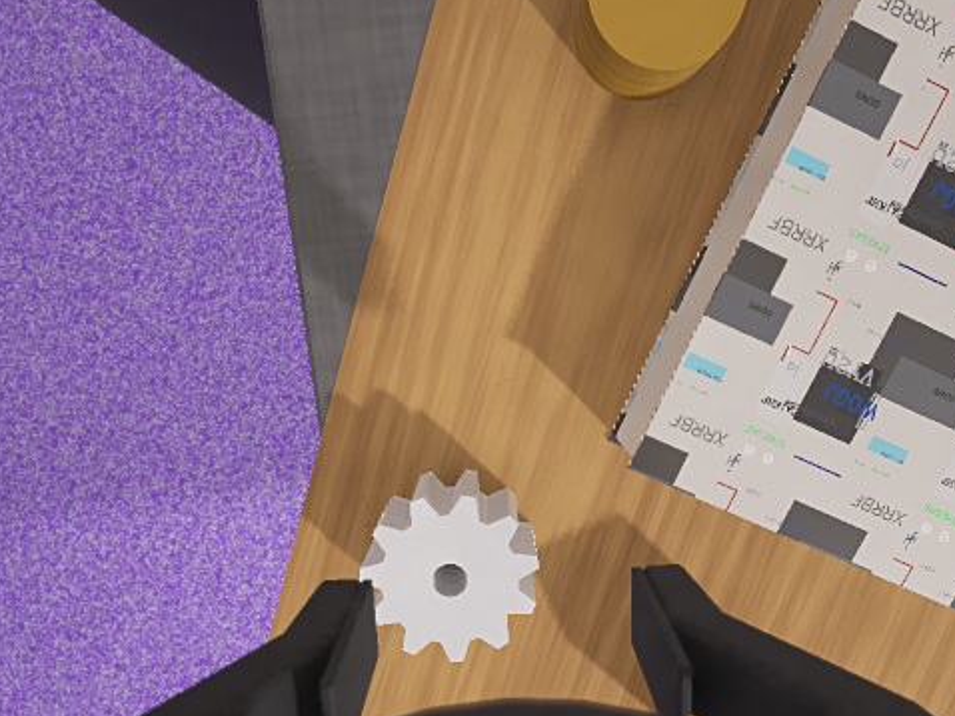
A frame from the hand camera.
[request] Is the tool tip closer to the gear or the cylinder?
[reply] The gear
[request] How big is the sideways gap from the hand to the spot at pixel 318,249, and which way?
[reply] Left by 50 mm
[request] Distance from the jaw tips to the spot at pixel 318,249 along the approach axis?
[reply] 55 mm
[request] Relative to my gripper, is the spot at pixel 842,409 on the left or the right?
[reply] Right
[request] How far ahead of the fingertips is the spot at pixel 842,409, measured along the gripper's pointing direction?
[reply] 28 mm
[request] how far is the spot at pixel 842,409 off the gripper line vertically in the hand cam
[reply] Up by 34 mm
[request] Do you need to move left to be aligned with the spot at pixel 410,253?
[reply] Yes
